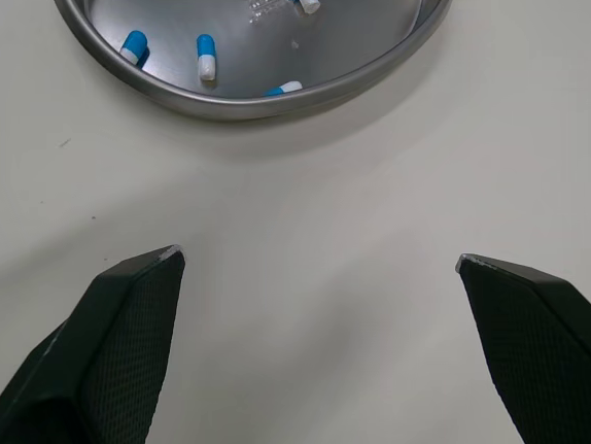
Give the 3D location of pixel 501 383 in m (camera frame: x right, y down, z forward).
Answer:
(0.043, 0.034, 0.083)

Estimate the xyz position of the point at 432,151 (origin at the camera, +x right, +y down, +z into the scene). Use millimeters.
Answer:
(63, -32, 186)

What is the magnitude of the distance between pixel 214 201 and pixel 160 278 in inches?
2.98

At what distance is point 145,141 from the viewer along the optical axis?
0.509 ft

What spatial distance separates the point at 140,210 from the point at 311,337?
78 millimetres

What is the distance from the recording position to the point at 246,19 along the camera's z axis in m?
0.180

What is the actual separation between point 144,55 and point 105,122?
32mm

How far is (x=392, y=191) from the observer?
175mm

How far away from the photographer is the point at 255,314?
0.142 meters

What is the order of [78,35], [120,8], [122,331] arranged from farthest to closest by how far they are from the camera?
[120,8]
[78,35]
[122,331]

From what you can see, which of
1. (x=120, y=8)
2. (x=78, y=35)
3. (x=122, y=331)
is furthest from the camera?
(x=120, y=8)

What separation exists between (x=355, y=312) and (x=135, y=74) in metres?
0.116

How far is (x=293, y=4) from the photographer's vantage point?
18.9cm

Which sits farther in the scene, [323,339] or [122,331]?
[323,339]

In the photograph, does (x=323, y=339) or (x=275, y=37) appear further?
(x=275, y=37)

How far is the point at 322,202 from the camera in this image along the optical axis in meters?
0.166

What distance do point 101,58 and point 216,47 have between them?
0.165 feet

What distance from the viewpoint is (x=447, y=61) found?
200 millimetres

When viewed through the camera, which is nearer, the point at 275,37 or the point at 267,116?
the point at 267,116

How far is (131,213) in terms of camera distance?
14.8cm

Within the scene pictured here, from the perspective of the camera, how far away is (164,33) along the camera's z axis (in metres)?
0.168

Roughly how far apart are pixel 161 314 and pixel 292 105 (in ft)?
0.330

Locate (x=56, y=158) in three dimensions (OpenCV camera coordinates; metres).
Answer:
(-0.088, -0.023, 0.147)
